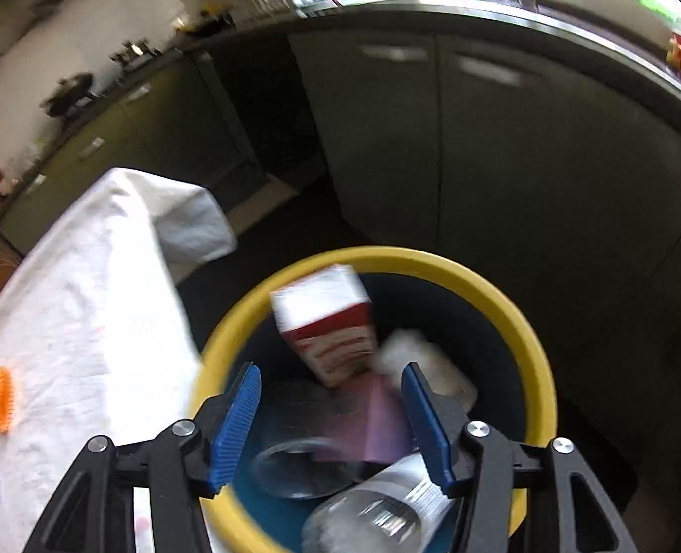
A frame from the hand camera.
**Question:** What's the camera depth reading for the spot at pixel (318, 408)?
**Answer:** approximately 8.9 in

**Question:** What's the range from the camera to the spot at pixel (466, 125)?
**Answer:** approximately 15.8 in

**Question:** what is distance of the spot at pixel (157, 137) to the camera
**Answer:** approximately 45.0 in

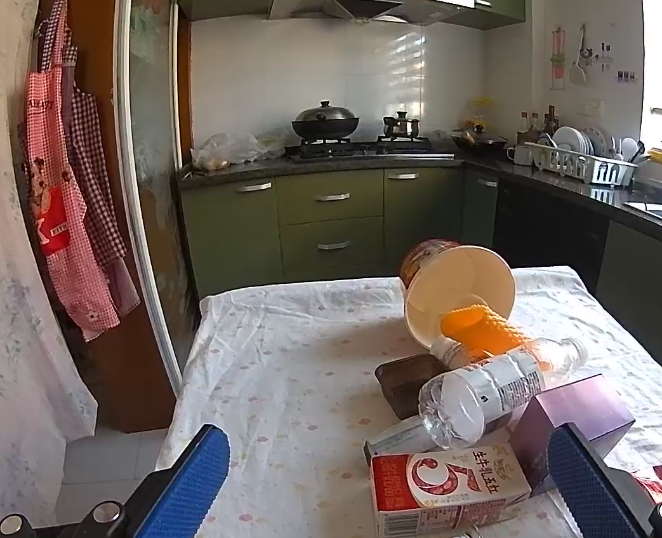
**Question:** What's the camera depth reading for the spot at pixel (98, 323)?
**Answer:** approximately 38.6 in

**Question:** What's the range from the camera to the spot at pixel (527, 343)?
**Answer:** approximately 12.1 in

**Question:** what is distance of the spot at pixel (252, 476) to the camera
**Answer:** approximately 11.4 in

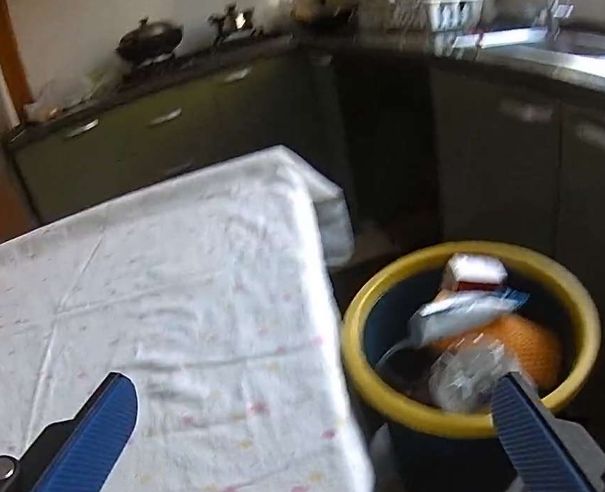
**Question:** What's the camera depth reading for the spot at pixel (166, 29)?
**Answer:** approximately 63.0 in

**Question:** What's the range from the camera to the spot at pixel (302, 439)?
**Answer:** approximately 9.8 in

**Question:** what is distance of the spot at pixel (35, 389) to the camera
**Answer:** approximately 12.8 in

